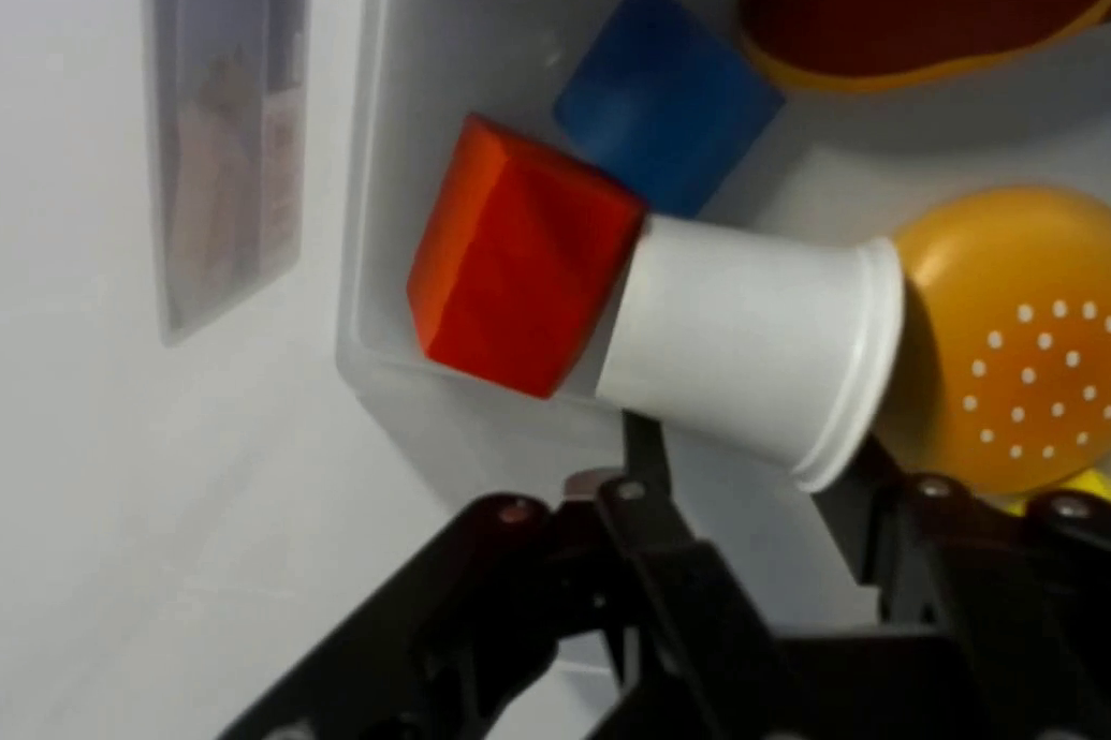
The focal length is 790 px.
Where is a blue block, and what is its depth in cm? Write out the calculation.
Location: (664, 108)
Edge pixels: (590, 49), (736, 161)
Apparent size = √((736 - 590)² + (161 - 49)²) = 184 px
Actual size ≈ 3.4 cm
Depth = focal length · actual size / apparent size = 790 · 3.4 / 184 = 14.6 cm
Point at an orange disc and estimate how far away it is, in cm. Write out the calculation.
Location: (1037, 339)
Edge pixels: (1014, 491), (1044, 188)
Apparent size = √((1044 - 1014)² + (491 - 188)²) = 304 px
Actual size ≈ 6.4 cm
Depth = focal length · actual size / apparent size = 790 · 6.4 / 304 = 16.6 cm
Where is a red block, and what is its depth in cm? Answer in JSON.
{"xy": [531, 234], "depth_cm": 12.9}
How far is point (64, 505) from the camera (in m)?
0.199
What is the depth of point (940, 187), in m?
0.162
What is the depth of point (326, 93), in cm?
15.4
